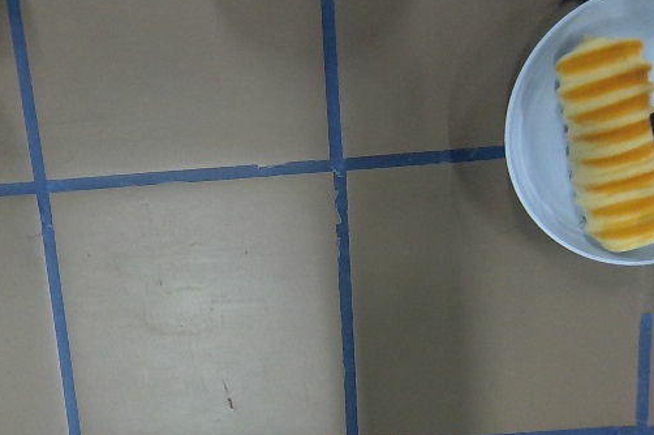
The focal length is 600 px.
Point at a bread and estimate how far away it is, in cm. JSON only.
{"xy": [624, 182], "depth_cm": 42.6}
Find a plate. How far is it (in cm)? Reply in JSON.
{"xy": [645, 11], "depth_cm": 43.4}
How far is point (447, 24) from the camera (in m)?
0.450
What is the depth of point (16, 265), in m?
0.501
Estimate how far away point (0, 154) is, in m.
0.484
